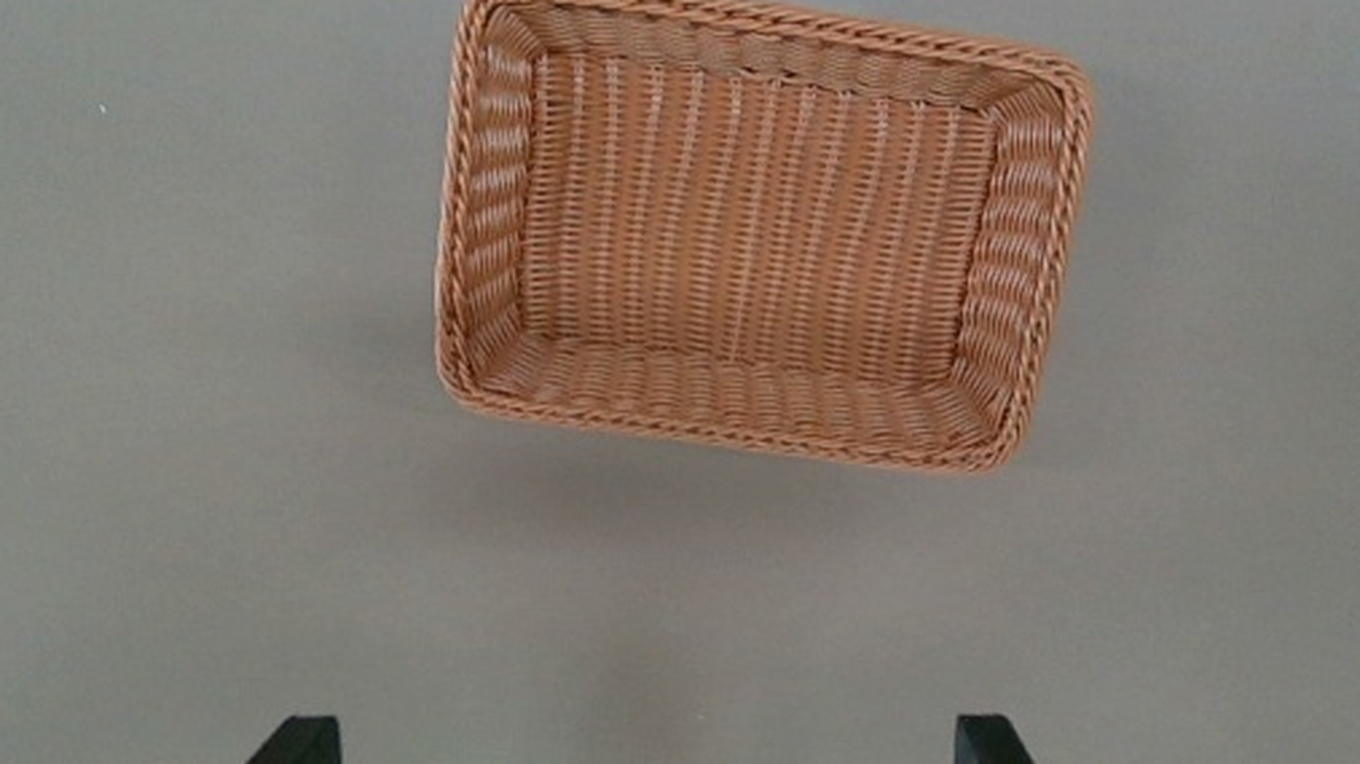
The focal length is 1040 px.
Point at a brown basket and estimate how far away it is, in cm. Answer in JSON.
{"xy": [747, 226], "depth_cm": 62.3}
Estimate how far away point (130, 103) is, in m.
0.597
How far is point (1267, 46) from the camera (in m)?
0.610
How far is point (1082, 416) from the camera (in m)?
0.667
